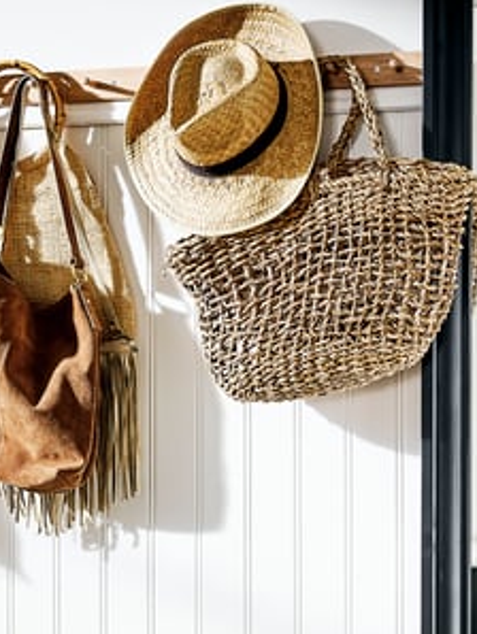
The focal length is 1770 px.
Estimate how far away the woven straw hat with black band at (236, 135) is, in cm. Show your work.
Opposite edges: (228, 6), (226, 236)
Physical span ≈ 33.3 cm
Apparent span = √((228 − 226)² + (236 − 6)²) = 230 px
Depth = focal length × physical span ÷ apparent span = 1770 × 33.3 ÷ 230 = 256.3 cm
